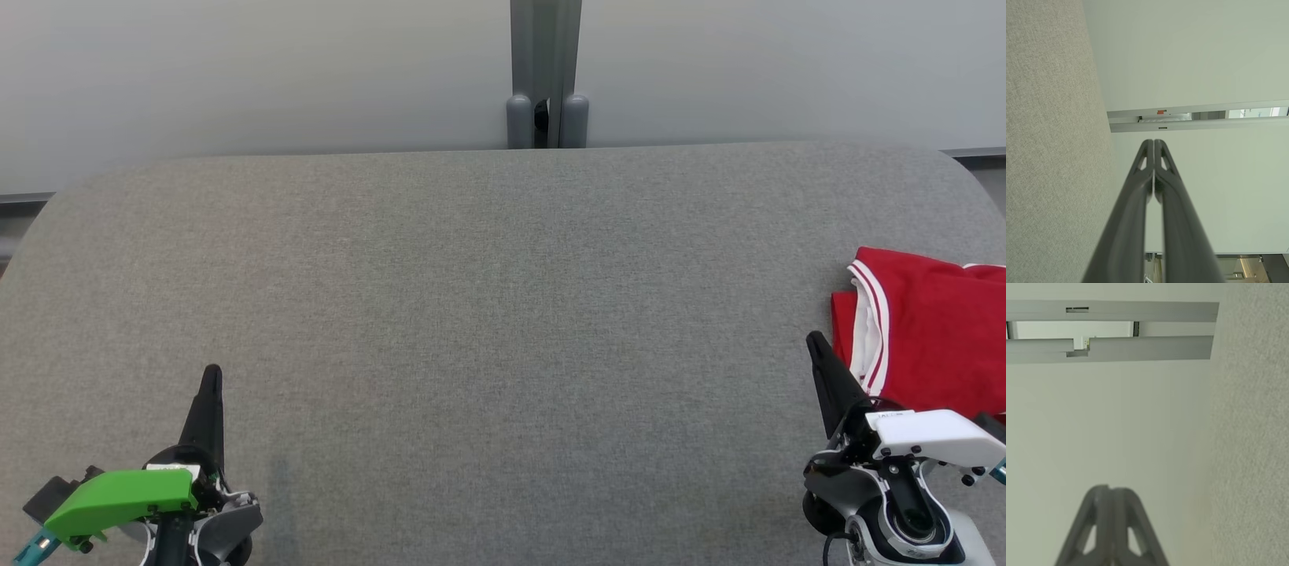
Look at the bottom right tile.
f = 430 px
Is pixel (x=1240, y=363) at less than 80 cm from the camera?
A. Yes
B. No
A
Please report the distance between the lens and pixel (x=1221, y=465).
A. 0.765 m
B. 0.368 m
B
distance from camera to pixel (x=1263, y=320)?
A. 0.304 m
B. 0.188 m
A
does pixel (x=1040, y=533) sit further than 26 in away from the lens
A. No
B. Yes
B
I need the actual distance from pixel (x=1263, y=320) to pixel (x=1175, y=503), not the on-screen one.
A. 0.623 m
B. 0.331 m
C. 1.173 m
A
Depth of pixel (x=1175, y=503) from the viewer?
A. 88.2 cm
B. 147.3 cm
A
